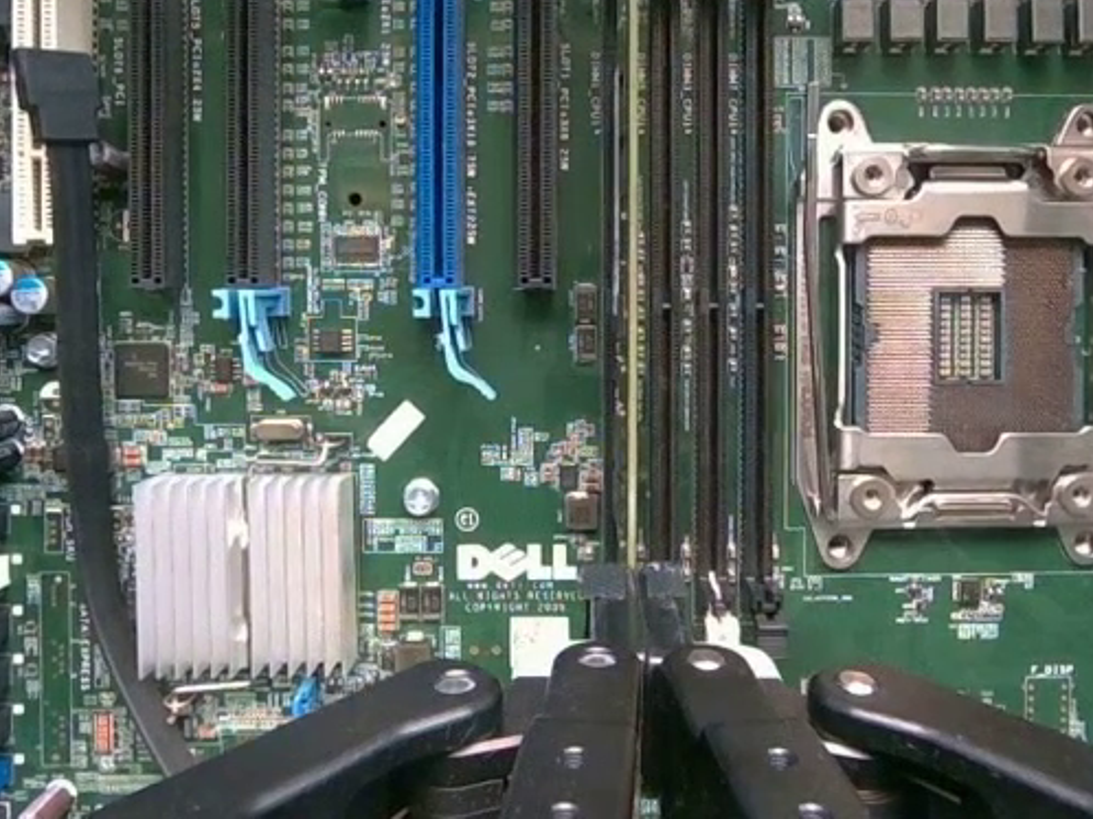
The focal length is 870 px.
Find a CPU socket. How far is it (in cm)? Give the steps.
Location: (968, 334)
Edge pixels: (968, 148), (968, 528)
Size in the image = 528 − 148 = 380 px
Physical size ≈ 8.3 cm
Distance from the camera = focal length × physical size / size in the image = 870 × 8.3 / 380 = 19.0 cm
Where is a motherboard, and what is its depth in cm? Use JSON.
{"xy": [457, 492], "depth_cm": 19.1}
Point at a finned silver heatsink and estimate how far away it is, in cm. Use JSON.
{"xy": [244, 574], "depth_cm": 18.3}
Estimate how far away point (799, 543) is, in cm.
19.2
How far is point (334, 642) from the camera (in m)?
0.18
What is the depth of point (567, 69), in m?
0.19
